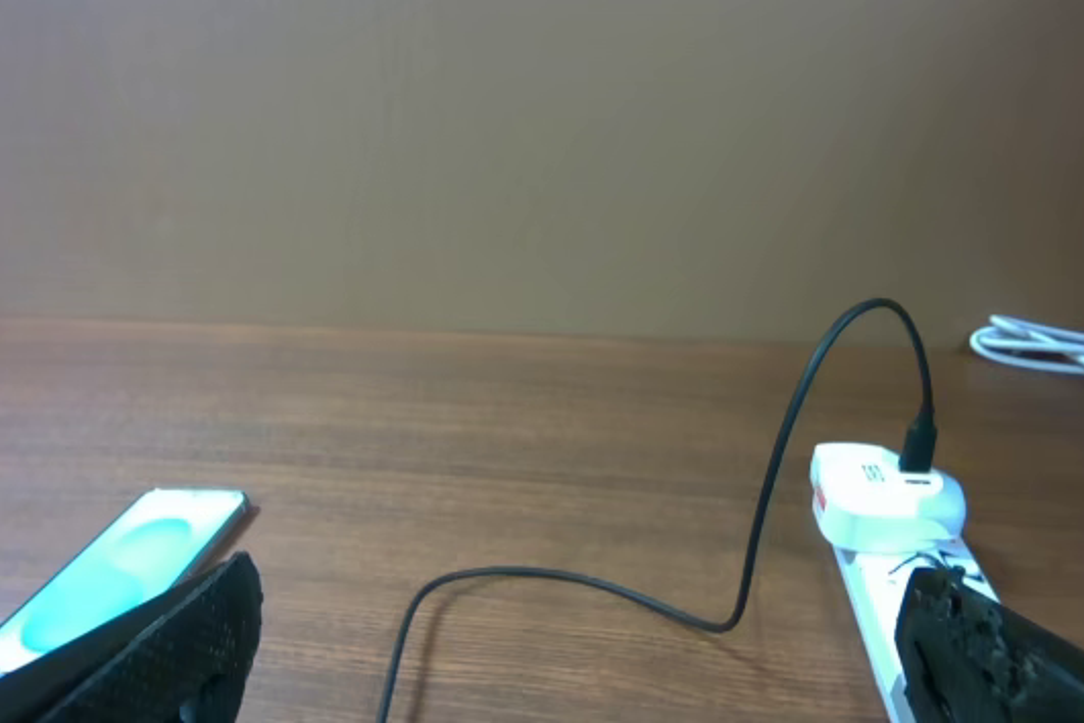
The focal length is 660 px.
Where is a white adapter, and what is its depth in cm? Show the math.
Location: (889, 511)
Edges: (848, 590), (967, 546)
Span in the image = √((967 − 848)² + (590 − 546)²) = 127 px
Physical span ≈ 6.6 cm
Depth = focal length × physical span / span in the image = 660 × 6.6 / 127 = 34.3 cm
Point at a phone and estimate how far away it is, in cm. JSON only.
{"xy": [168, 532], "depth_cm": 37.4}
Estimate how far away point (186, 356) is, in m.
0.605
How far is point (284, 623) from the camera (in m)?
0.327
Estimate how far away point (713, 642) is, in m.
0.318
